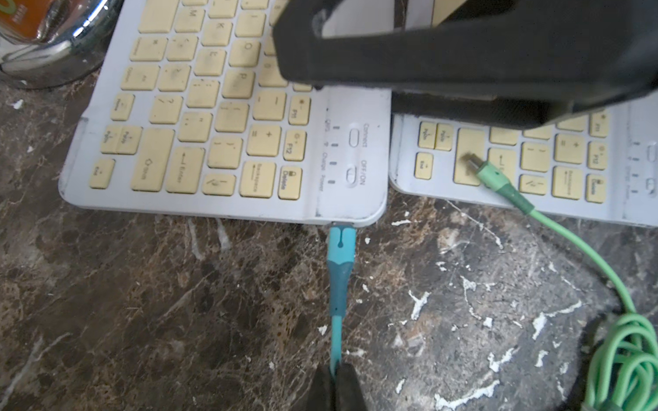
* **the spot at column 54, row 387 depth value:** 17 centimetres.
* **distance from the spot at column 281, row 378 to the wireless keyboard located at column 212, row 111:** 15 centimetres.
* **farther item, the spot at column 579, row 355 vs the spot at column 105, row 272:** The spot at column 105, row 272.
